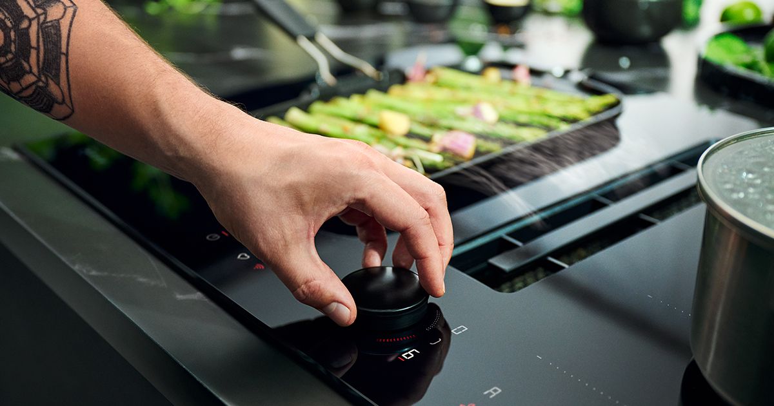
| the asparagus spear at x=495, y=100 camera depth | 107.4 cm |
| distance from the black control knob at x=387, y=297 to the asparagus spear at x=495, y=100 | 43.3 cm |
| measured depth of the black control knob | 68.5 cm |
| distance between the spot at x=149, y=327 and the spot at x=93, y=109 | 14.9 cm |
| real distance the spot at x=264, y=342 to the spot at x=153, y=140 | 14.7 cm |
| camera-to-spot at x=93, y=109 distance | 71.8 cm |
